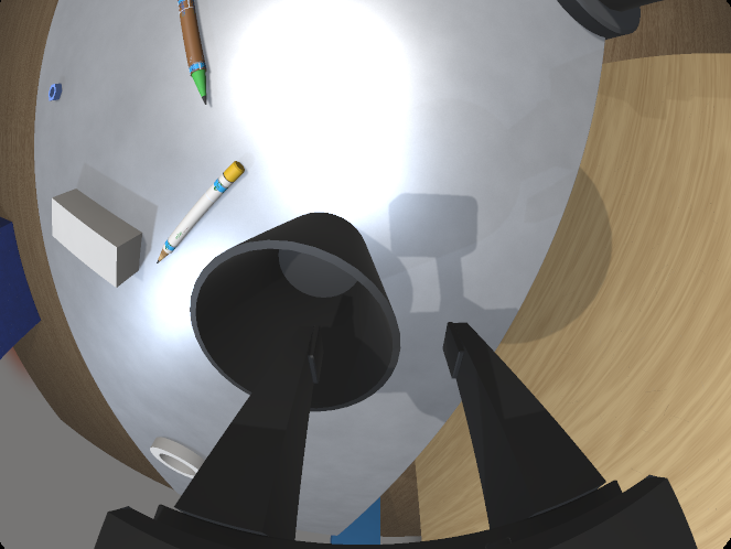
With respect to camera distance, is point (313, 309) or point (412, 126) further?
point (313, 309)

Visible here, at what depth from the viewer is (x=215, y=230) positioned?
176 mm

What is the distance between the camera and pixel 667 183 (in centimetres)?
22.5

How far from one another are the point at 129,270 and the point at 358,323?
7.66 inches

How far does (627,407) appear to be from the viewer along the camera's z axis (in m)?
0.243

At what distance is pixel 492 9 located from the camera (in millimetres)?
105

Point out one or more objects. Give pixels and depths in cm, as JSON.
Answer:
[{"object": "marker", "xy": [192, 40], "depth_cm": 10.6}, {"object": "pen", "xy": [202, 207], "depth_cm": 15.9}, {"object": "block", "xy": [96, 236], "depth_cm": 14.3}, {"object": "cup", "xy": [294, 295], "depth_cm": 18.5}]

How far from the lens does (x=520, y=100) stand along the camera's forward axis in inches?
5.21

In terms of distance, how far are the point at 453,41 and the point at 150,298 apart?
30.5cm

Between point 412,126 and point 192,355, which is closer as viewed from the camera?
point 412,126

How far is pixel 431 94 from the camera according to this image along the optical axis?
135 millimetres

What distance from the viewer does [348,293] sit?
186mm

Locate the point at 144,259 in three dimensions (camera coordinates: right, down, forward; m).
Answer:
(-0.185, -0.012, 0.186)

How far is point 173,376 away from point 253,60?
1.025ft

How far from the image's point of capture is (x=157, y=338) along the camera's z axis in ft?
0.744

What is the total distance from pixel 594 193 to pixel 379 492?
0.659 metres

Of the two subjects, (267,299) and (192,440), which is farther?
(192,440)

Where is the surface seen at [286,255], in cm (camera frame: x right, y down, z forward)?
(-5.2, -1.3, 17.9)
